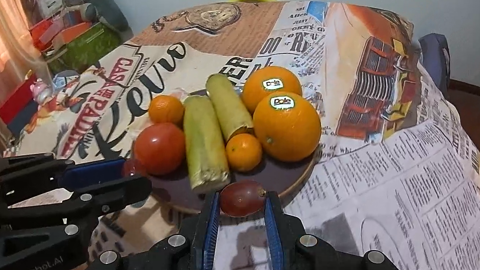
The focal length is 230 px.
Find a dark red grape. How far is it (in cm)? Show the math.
Pixel: (240, 199)
Edge pixels: (220, 198), (264, 198)
Span in pixels = 264 - 220 = 44 px
True span ≈ 2.3 cm
Distance from the camera = focal length * true span / span in pixels = 230 * 2.3 / 44 = 12.0 cm
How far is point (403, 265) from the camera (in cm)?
12.1
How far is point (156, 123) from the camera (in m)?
0.209
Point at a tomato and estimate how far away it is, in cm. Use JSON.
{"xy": [159, 146], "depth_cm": 18.3}
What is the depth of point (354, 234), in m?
0.150
